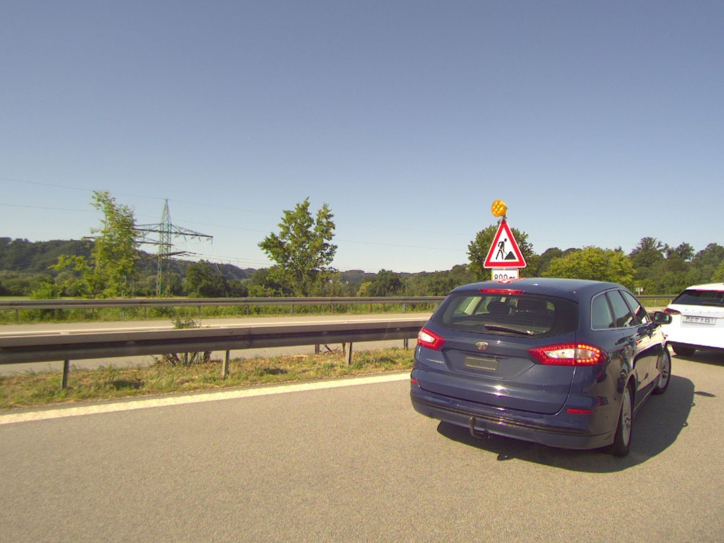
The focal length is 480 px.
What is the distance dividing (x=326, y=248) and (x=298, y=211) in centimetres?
274

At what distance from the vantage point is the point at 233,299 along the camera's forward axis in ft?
64.7

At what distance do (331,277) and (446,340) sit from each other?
21.3 metres

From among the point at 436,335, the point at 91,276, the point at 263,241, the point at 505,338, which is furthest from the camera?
the point at 263,241

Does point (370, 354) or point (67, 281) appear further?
point (67, 281)

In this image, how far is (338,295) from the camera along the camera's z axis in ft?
72.6

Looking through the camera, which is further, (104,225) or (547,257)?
(547,257)

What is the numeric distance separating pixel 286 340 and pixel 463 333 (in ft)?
11.9

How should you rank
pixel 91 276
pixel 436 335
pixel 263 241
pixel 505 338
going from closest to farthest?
pixel 505 338
pixel 436 335
pixel 91 276
pixel 263 241

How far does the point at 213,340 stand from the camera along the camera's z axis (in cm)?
639

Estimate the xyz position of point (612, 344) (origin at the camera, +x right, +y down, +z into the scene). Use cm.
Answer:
(208, 58, 394)

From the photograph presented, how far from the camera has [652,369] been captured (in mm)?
6414

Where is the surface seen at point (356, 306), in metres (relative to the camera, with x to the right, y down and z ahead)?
(-0.27, 1.83, 25.55)

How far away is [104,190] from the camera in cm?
2199

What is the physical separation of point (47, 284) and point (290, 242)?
12.1 m

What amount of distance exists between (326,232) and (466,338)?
24.1m

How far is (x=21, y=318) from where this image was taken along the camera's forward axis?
1607cm

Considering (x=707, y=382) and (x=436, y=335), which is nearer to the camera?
(x=436, y=335)

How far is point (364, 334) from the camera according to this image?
752 centimetres

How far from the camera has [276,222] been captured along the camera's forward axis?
93.1 ft

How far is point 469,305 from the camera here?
17.0 feet

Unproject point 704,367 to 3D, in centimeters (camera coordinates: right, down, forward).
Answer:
(575, 155, 800)

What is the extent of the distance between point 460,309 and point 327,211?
24261mm
